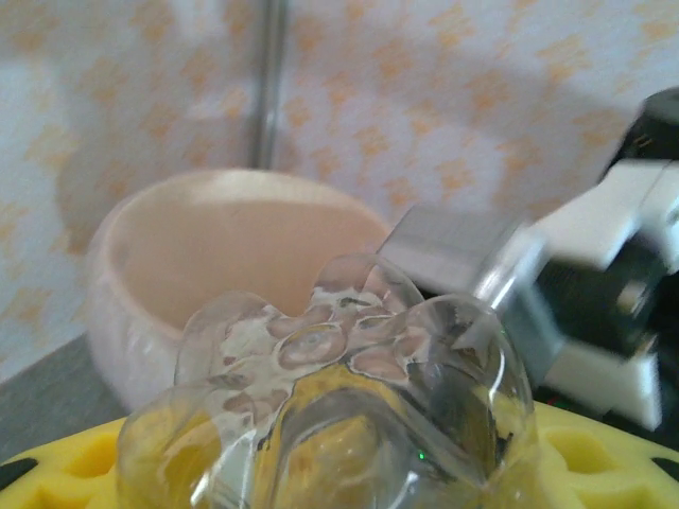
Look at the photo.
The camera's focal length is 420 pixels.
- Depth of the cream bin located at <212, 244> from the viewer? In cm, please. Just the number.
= 48.4
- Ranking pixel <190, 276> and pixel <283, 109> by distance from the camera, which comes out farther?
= pixel <283, 109>
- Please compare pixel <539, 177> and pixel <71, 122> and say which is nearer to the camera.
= pixel <71, 122>
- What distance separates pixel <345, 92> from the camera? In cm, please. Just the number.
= 64.4
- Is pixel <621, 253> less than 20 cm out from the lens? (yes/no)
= Yes
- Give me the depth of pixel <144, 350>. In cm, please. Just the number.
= 28.2
